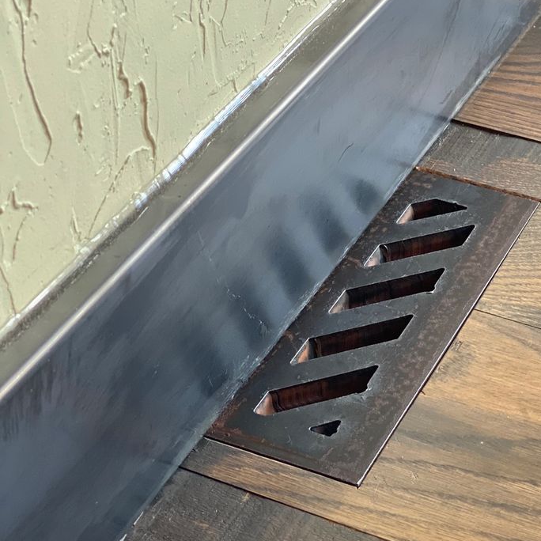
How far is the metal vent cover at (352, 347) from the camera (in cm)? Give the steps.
Edge pixels: (464, 181), (282, 463)
Actual size ≈ 25.7 cm
Apparent size = √((464 - 282)² + (463 - 181)²) = 336 px
Focal length ≈ 1090 px
Distance from the camera = focal length · actual size / apparent size = 1090 · 25.7 / 336 = 83.4 cm
